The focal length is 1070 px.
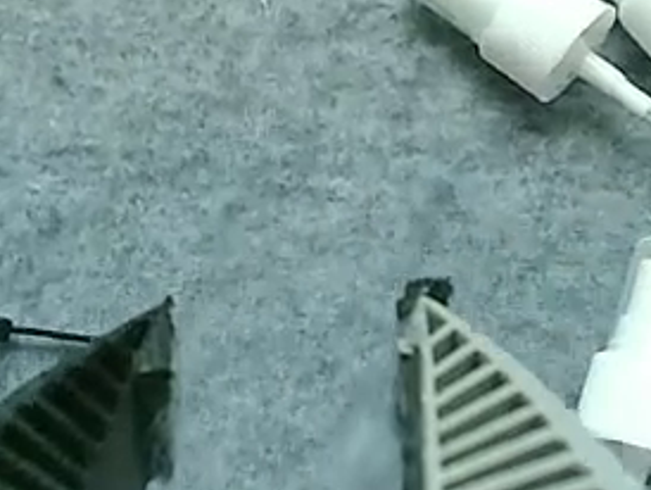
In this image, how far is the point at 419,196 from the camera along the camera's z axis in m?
0.229

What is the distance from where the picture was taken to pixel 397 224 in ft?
0.747

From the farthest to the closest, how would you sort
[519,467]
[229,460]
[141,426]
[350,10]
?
[350,10] > [229,460] > [141,426] > [519,467]

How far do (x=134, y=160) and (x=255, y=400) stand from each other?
6.0cm

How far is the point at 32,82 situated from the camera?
0.246 m

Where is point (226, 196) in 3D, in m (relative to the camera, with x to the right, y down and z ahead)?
(-0.021, -0.011, 0.233)

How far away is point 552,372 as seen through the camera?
0.712 feet

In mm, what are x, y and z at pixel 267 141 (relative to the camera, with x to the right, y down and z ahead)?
(-13, -23, 235)

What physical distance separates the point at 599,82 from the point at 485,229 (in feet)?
0.120

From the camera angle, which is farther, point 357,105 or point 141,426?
point 357,105

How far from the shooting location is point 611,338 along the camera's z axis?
0.690 ft

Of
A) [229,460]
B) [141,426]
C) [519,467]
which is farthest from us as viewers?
[229,460]

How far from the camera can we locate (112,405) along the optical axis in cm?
11.7

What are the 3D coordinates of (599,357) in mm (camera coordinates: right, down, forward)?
(49, 20, 205)

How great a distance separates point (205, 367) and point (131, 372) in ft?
0.327

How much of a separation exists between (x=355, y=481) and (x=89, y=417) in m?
0.108

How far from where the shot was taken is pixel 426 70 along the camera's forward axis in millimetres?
237

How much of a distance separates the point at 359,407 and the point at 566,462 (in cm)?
11.4

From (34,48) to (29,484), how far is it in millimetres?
166

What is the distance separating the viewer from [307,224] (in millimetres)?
230

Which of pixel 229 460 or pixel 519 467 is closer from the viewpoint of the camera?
pixel 519 467

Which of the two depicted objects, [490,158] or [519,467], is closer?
[519,467]

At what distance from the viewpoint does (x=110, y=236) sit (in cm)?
23.3
